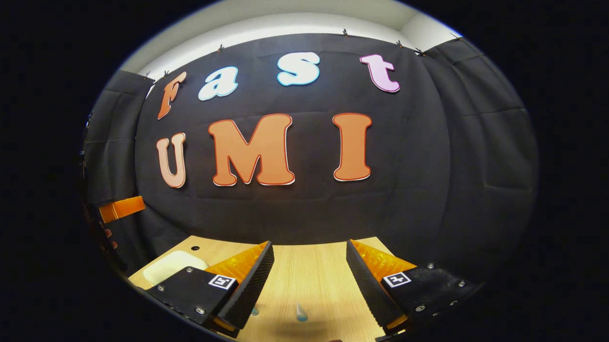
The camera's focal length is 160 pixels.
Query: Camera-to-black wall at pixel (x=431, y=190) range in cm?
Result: 53.2 centimetres
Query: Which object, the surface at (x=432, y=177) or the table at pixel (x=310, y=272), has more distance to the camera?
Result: The surface at (x=432, y=177)
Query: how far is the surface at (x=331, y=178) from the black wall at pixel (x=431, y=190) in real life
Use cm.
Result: 48.9 centimetres
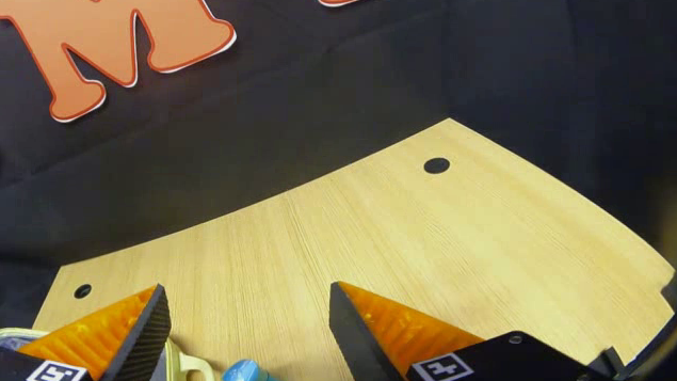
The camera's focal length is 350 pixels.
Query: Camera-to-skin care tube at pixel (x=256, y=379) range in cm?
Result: 30.2 centimetres
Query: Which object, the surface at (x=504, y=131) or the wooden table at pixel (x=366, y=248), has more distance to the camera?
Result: The surface at (x=504, y=131)
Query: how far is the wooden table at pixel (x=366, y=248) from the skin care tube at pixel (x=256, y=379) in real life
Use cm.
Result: 28.4 centimetres
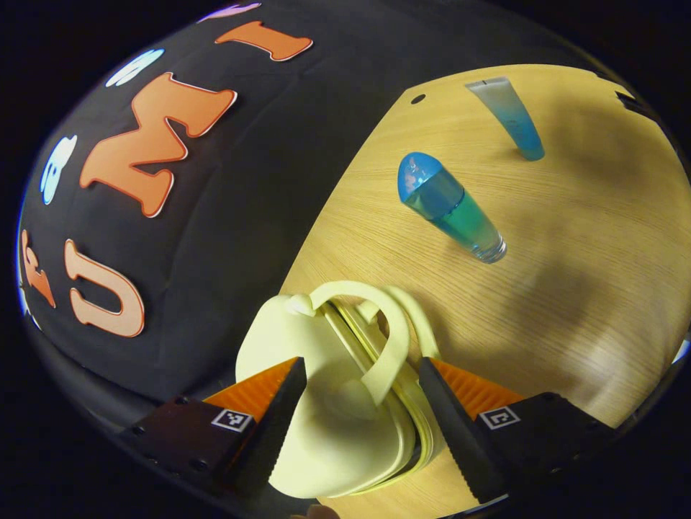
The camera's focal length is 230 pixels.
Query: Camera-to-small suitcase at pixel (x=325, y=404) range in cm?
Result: 12.9 centimetres
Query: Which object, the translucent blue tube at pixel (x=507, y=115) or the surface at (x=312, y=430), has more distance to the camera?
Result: The translucent blue tube at pixel (x=507, y=115)
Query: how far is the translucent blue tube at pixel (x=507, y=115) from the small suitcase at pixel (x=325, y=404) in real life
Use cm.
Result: 33.1 centimetres
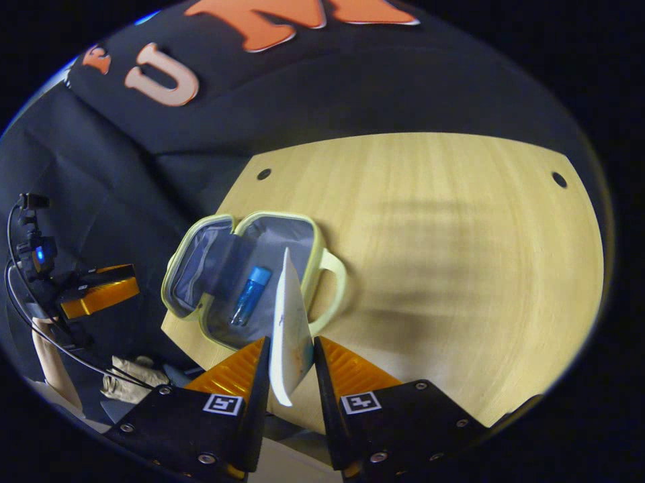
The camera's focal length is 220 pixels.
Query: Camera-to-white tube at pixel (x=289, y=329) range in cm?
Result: 10.9 centimetres
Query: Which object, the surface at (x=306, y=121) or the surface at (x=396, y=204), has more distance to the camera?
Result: The surface at (x=306, y=121)
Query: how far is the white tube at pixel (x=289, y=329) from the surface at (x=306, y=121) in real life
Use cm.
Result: 54.5 centimetres
